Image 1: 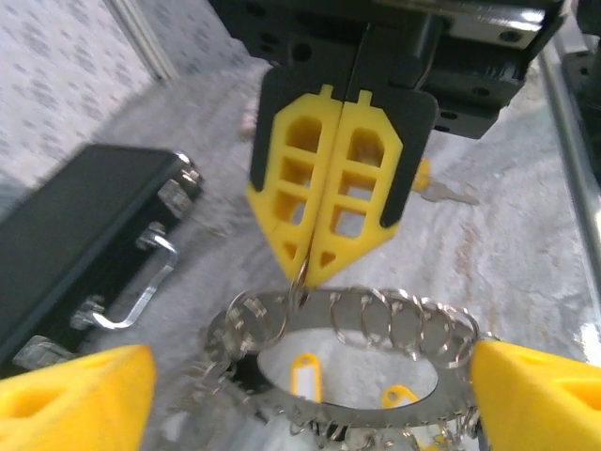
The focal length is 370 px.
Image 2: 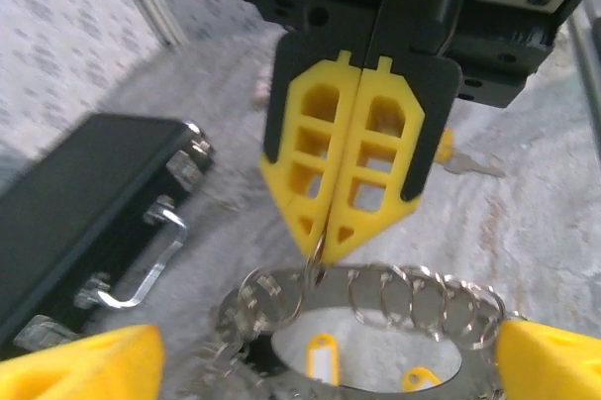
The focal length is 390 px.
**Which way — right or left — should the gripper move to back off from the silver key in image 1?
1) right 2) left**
2) left

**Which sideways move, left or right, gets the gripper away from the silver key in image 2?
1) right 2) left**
2) left

